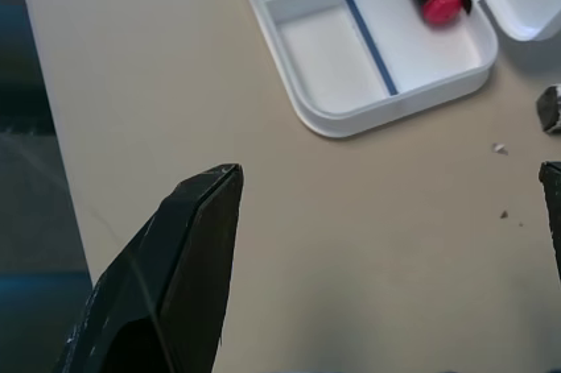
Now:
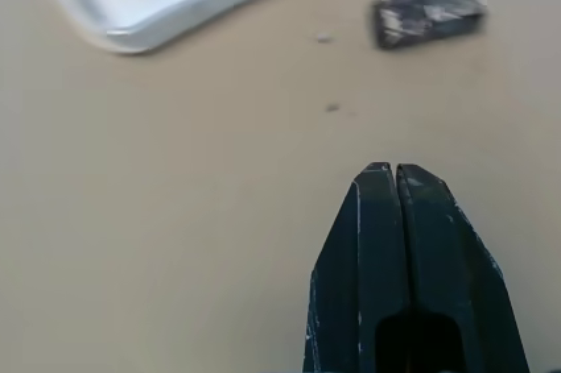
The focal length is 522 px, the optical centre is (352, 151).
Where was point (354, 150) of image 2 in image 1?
[520, 260]
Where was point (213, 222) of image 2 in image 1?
[378, 302]
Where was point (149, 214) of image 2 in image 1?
[322, 282]
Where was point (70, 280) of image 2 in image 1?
[243, 328]
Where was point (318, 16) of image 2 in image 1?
[499, 129]
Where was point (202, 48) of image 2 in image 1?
[391, 142]
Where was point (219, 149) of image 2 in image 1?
[394, 235]
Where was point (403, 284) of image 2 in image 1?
moved
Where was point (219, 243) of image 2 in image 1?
[381, 323]
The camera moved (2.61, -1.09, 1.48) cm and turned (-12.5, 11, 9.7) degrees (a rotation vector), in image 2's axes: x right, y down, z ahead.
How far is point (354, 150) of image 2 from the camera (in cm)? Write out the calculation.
Same point in image 1: (520, 260)
Lens distortion: small
Without the rotation = (520, 260) rotated by (12.5, -11, -9.7) degrees = (418, 123)
Disparity in x = 418 − 354 = 64 px
Pixels from centre = 418 − 352 = 66 px
Depth = (focal length × move right − pixels from centre × move ahead) ÷ disparity = (522 × 2.61 − 66 × 1.48) ÷ 64 = (1362.42 − 97.68) ÷ 64 = 1264.74 ÷ 64 = 19.8 cm
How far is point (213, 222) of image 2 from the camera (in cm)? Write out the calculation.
Same point in image 1: (378, 302)
Lens distortion: small
Without the rotation = (378, 302) rotated by (12.5, -11, -9.7) degrees = (293, 187)
Disparity in x = 293 − 213 = 80 px
Pixels from centre = 293 − 352 = -59 px
Depth = (focal length × move right − pixels from centre × move ahead) ÷ disparity = (522 × 2.61 − (-59) × 1.48) ÷ 80 = (1362.42 − (-87.32)) ÷ 80 = 1449.74 ÷ 80 = 18.1 cm
